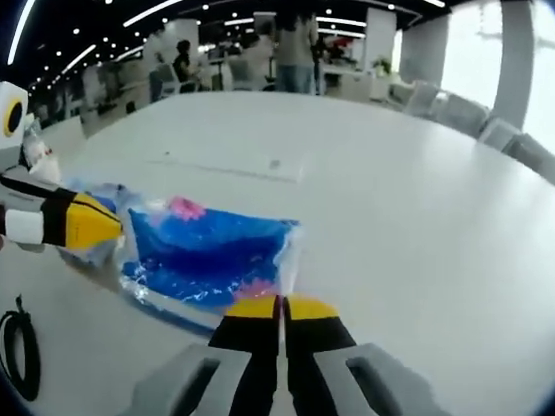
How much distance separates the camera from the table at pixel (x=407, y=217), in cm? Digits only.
21.1
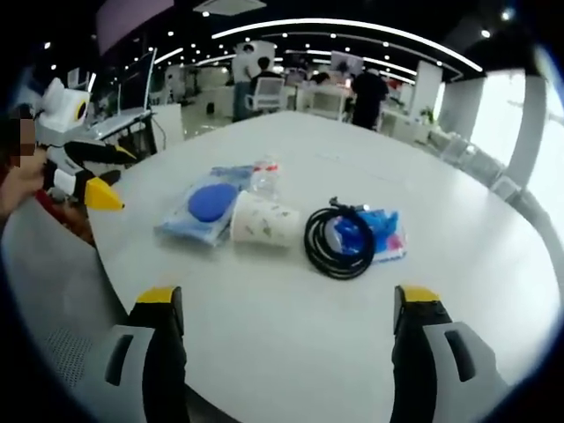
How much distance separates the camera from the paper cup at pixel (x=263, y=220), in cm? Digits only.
22.4
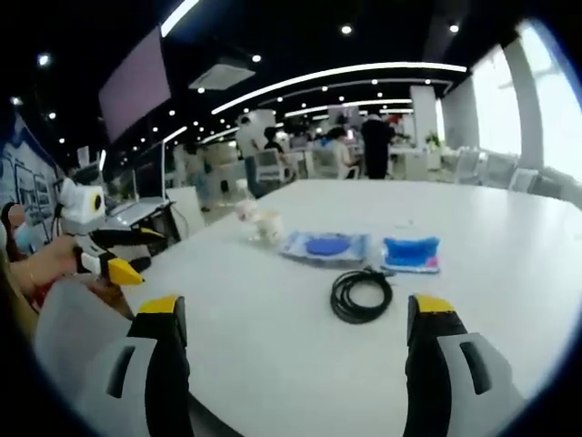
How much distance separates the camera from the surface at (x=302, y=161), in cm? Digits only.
378.2
